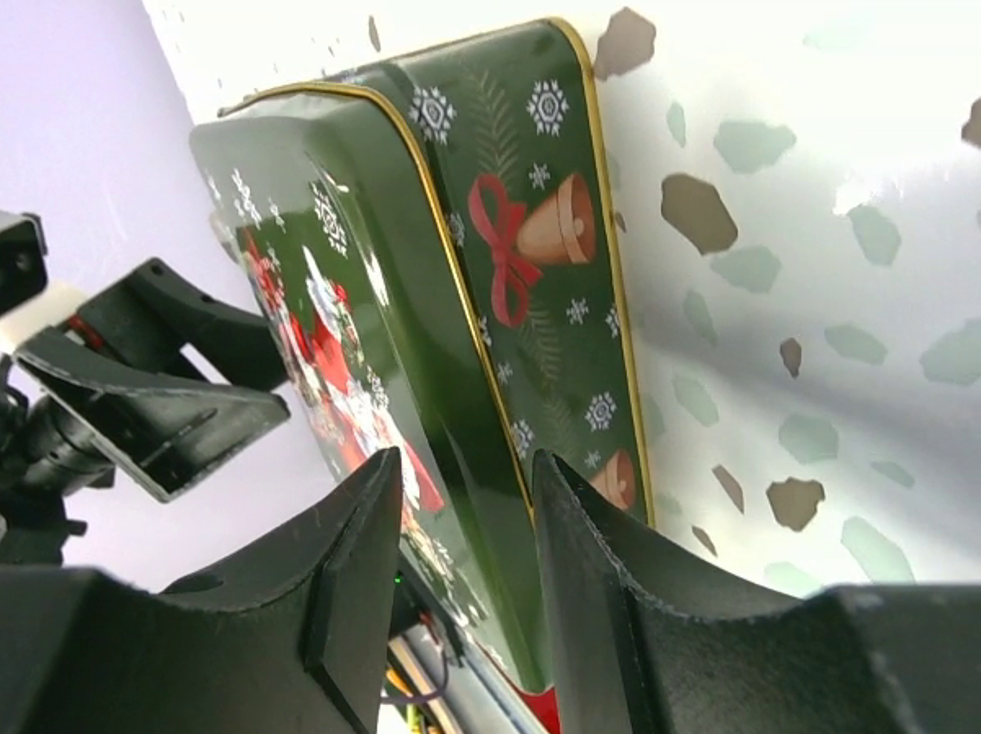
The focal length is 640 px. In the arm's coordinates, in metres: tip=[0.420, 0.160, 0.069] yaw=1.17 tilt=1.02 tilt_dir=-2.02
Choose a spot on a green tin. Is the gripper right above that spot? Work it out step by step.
Green tin: at (413, 204)
Where the gripper would land: (470, 461)
Offset right in the picture ~ -0.026 m
Offset up in the picture ~ 0.053 m
Picture right, in the arm's axes = (cos(yaw), sin(yaw)) = (cos(1.17), sin(1.17)) = (0.390, 0.921)
Picture up, in the arm's axes = (-sin(yaw), cos(yaw)) = (-0.921, 0.390)
Move = offset right * picture right + offset up * picture up = -0.026 * (0.390, 0.921) + 0.053 * (-0.921, 0.390) = (-0.059, -0.003) m
New position = tip + move = (0.420, 0.160) + (-0.059, -0.003) = (0.361, 0.157) m
Length of the move = sqrt((-0.059)**2 + (-0.003)**2) = 0.059 m
Lined up (within 0.02 m)? 0.059 >= 0.02, so no
